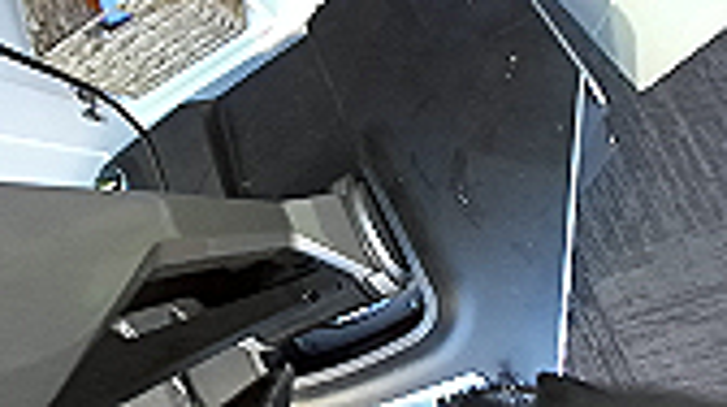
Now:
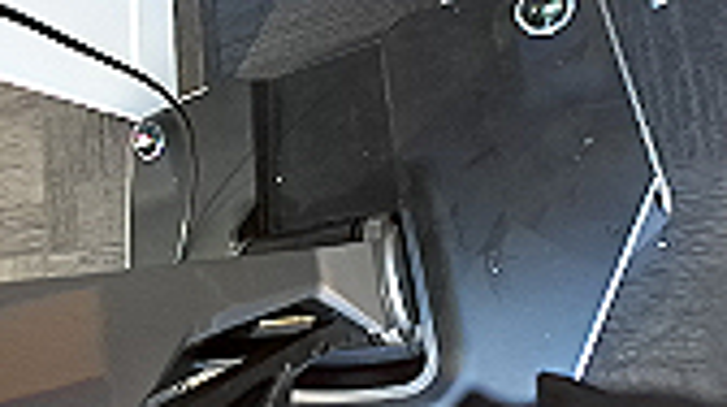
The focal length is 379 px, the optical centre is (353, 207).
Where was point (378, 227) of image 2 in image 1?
[344, 185]
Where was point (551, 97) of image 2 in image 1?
[470, 32]
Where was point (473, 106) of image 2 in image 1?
[404, 61]
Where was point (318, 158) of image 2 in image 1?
[277, 154]
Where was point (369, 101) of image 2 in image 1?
[312, 89]
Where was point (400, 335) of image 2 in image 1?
[393, 282]
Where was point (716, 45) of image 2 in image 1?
out of view
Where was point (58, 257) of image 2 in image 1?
hidden
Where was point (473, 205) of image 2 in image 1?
[429, 148]
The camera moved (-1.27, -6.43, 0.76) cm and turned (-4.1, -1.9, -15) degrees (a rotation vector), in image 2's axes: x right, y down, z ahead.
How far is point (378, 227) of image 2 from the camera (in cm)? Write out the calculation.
Match in image 1: (344, 185)
Lens distortion: small
With the camera's turn undone = (344, 185) rotated by (4.1, 1.9, 15) degrees = (366, 158)
Parallax in y = 158 - 227 = -69 px
Pixels from centre = 158 - 207 = -49 px
Depth = (focal length · move down - pixels from centre · move ahead) / parallax = (379 · (-6.43) - (-49) · 0.76) / (-69) = (-2436.97 - (-37.24)) / (-69) = -2399.73 / (-69) = 34.8 cm
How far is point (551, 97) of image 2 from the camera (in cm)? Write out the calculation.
Match in image 1: (470, 32)
Lens distortion: small
With the camera's turn undone = (470, 32) rotated by (4.1, 1.9, 15) degrees = (535, 36)
Parallax in y = 36 - 97 = -61 px
Pixels from centre = 36 - 207 = -171 px
Depth = (focal length · move down - pixels from centre · move ahead) / parallax = (379 · (-6.43) - (-171) · 0.76) / (-61) = (-2436.97 - (-129.96)) / (-61) = -2307.01 / (-61) = 37.8 cm
